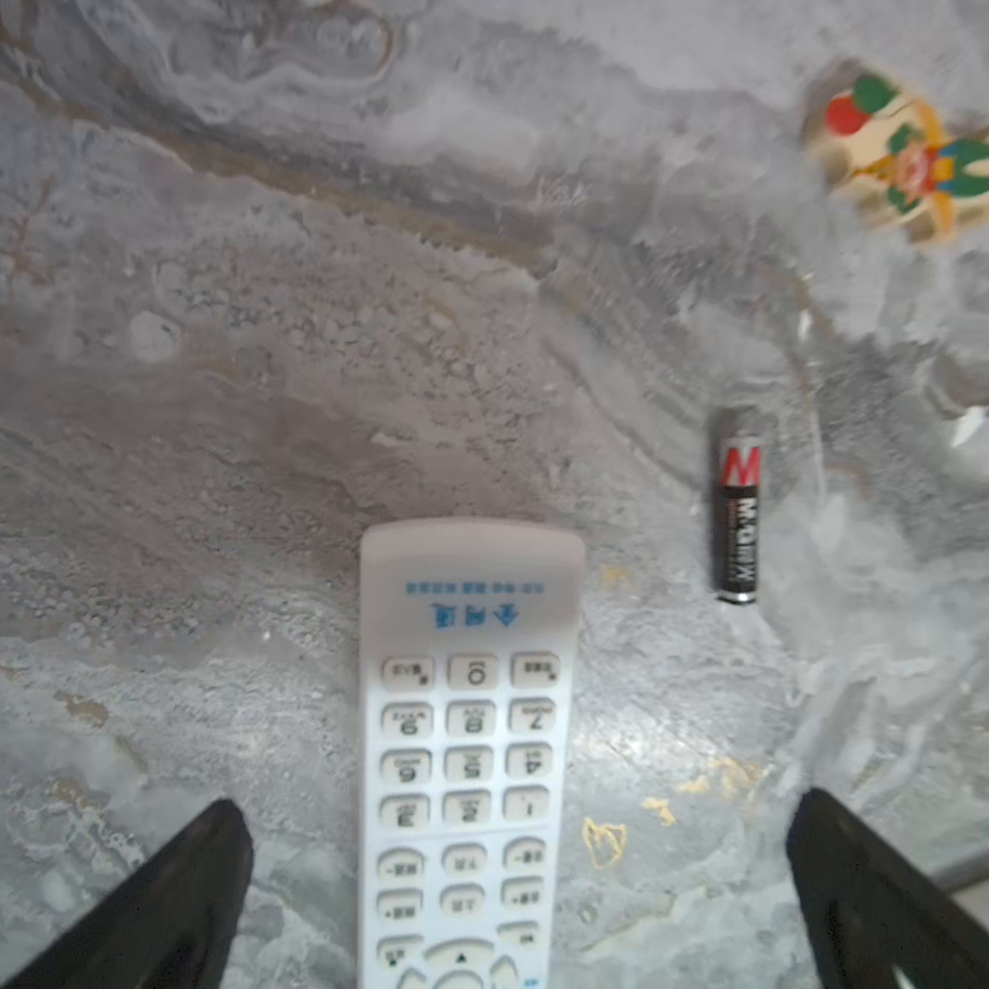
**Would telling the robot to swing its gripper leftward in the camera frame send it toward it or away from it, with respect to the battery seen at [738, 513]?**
Away from it

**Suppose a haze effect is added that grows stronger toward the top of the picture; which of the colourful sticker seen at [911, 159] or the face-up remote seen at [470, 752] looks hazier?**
The colourful sticker

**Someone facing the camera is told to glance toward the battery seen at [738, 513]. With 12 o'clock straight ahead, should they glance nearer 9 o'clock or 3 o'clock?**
9 o'clock

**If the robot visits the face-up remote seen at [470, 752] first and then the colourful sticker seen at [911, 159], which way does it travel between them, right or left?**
Right

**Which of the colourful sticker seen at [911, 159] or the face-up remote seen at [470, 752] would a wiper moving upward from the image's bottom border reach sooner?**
The face-up remote

